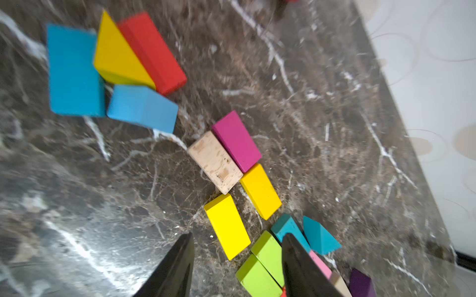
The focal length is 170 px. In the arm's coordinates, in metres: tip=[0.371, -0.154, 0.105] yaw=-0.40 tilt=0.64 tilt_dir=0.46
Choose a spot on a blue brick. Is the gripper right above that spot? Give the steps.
Blue brick: at (76, 84)
Where the gripper would land: (198, 197)
Offset right in the image ≈ -0.096 m
Offset up in the image ≈ 0.098 m
Image right, in the arm's axes = (cos(yaw), sin(yaw)) = (cos(-0.40), sin(-0.40)) = (0.921, -0.389)
Image up, in the arm's axes = (-sin(yaw), cos(yaw)) = (0.389, 0.921)
Move = offset right * image right + offset up * image up = -0.096 * (0.921, -0.389) + 0.098 * (0.389, 0.921) = (-0.050, 0.128) m
Target = tip + move = (0.371, -0.154) + (-0.050, 0.128) = (0.321, -0.026) m
Length of the move = sqrt((-0.050)^2 + 0.128^2) = 0.137 m
Lined up (within 0.02 m)? 0.137 >= 0.02, so no
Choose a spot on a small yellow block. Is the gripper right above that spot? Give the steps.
Small yellow block: at (255, 182)
Where the gripper would land: (198, 197)
Offset right in the image ≈ 0.063 m
Offset up in the image ≈ 0.013 m
Image right, in the arm's axes = (cos(yaw), sin(yaw)) = (cos(-0.40), sin(-0.40)) = (0.921, -0.389)
Image up, in the arm's axes = (-sin(yaw), cos(yaw)) = (0.389, 0.921)
Move = offset right * image right + offset up * image up = 0.063 * (0.921, -0.389) + 0.013 * (0.389, 0.921) = (0.063, -0.013) m
Target = tip + move = (0.371, -0.154) + (0.063, -0.013) = (0.434, -0.167) m
Length of the move = sqrt(0.063^2 + (-0.013)^2) = 0.064 m
Lined up (within 0.02 m)? 0.064 >= 0.02, so no
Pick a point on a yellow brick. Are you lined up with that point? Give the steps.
Yellow brick: at (118, 65)
Where the gripper would land: (198, 197)
Offset right in the image ≈ -0.067 m
Offset up in the image ≈ 0.110 m
Image right, in the arm's axes = (cos(yaw), sin(yaw)) = (cos(-0.40), sin(-0.40)) = (0.921, -0.389)
Image up, in the arm's axes = (-sin(yaw), cos(yaw)) = (0.389, 0.921)
Move = offset right * image right + offset up * image up = -0.067 * (0.921, -0.389) + 0.110 * (0.389, 0.921) = (-0.019, 0.127) m
Target = tip + move = (0.371, -0.154) + (-0.019, 0.127) = (0.352, -0.027) m
Length of the move = sqrt((-0.019)^2 + 0.127^2) = 0.128 m
Lined up (within 0.02 m)? 0.128 >= 0.02, so no
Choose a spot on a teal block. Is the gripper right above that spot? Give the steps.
Teal block: at (323, 242)
Where the gripper would land: (198, 197)
Offset right in the image ≈ 0.154 m
Offset up in the image ≈ -0.066 m
Image right, in the arm's axes = (cos(yaw), sin(yaw)) = (cos(-0.40), sin(-0.40)) = (0.921, -0.389)
Image up, in the arm's axes = (-sin(yaw), cos(yaw)) = (0.389, 0.921)
Move = offset right * image right + offset up * image up = 0.154 * (0.921, -0.389) + (-0.066) * (0.389, 0.921) = (0.116, -0.121) m
Target = tip + move = (0.371, -0.154) + (0.116, -0.121) = (0.487, -0.275) m
Length of the move = sqrt(0.116^2 + (-0.121)^2) = 0.168 m
Lined up (within 0.02 m)? 0.168 >= 0.02, so no
